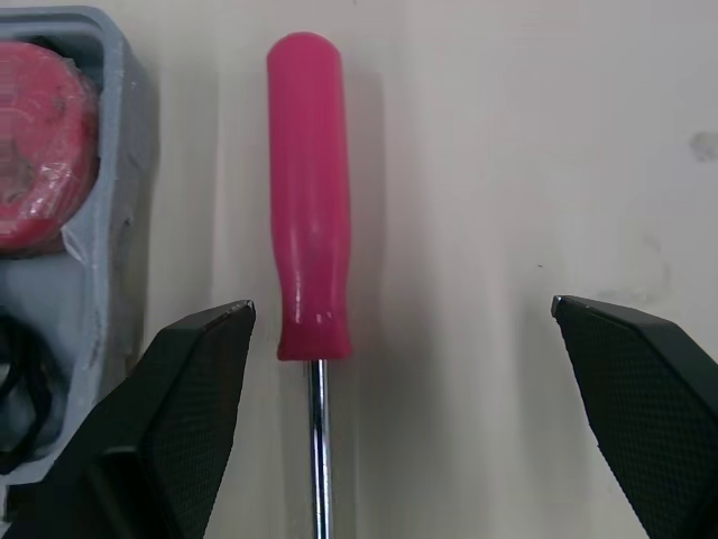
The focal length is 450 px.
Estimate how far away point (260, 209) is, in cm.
12.7
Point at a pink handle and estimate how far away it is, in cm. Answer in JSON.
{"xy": [307, 124], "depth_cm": 11.4}
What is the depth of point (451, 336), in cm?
11.8
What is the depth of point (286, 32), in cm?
13.9
